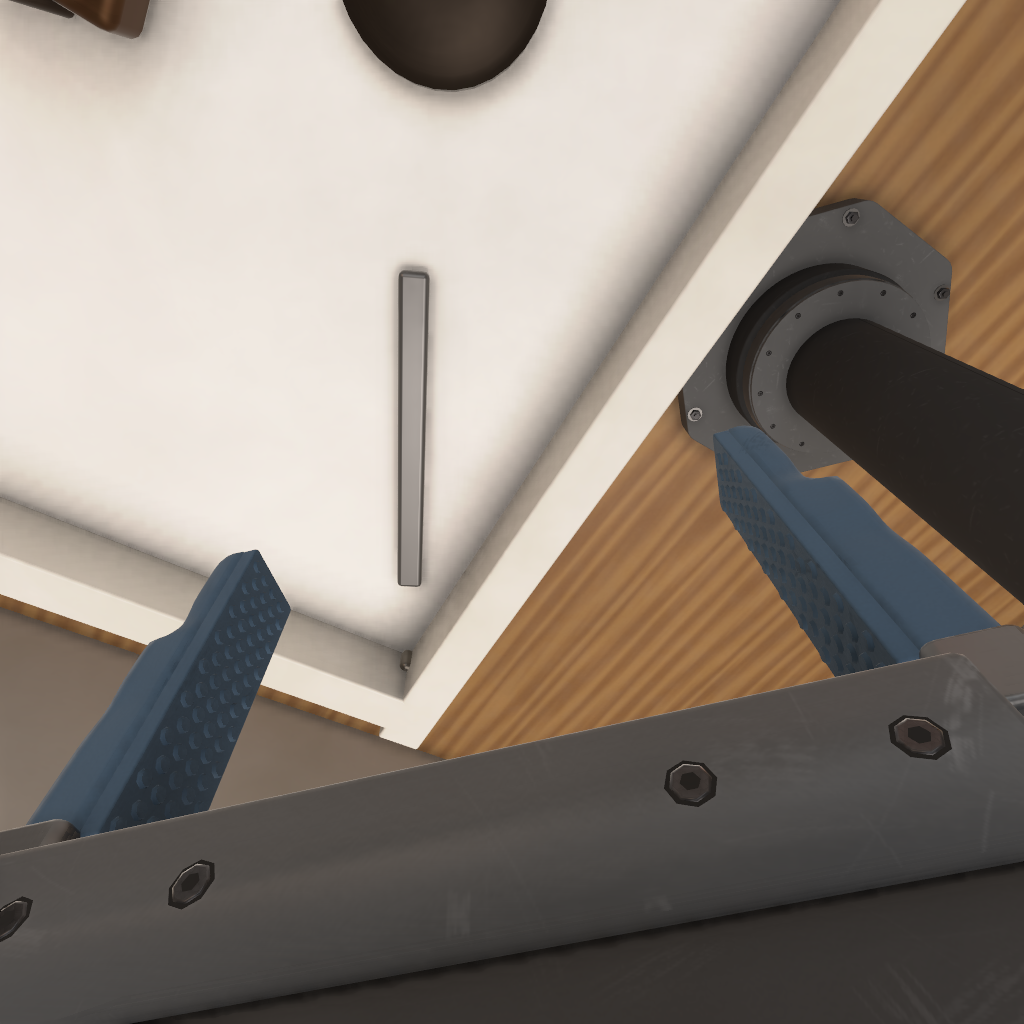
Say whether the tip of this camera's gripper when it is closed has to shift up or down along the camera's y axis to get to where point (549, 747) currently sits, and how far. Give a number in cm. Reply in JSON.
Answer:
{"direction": "down", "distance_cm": 2.1}

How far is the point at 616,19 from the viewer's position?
0.919 feet

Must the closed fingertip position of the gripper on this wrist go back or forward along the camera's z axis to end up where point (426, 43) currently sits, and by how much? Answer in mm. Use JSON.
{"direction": "forward", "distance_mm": 113}

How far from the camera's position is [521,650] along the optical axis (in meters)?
1.45

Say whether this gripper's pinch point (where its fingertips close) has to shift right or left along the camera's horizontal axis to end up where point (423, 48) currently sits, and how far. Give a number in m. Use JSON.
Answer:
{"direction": "left", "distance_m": 0.032}

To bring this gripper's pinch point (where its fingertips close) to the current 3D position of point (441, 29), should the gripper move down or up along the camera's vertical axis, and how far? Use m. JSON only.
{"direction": "up", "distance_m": 0.205}

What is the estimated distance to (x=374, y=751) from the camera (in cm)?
152.6

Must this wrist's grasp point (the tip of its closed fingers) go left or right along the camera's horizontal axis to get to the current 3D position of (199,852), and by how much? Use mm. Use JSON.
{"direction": "left", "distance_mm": 27}

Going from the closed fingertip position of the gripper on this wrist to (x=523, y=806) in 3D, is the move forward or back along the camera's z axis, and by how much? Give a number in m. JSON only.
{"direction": "back", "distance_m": 0.093}

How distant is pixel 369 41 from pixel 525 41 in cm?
6.7

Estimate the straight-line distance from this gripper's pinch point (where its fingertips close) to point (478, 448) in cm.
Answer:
23.1

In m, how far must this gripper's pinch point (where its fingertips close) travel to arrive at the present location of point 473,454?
0.23

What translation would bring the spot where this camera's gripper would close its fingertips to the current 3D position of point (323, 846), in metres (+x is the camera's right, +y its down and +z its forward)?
(-0.013, 0.030, -0.091)

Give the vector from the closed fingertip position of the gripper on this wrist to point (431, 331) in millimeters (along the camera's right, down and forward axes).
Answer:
(-38, -102, 190)

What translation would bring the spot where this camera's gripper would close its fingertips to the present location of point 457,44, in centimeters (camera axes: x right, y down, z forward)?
(-1.7, -20.1, 11.3)

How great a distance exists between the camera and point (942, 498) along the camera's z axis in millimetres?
662

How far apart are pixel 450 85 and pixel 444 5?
0.03 metres

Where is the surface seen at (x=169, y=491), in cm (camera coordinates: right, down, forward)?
(-20.9, -1.3, 38.6)

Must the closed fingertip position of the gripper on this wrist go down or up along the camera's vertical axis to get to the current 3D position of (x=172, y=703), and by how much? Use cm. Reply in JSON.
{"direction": "down", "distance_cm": 3.0}

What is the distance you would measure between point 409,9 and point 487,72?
0.126ft
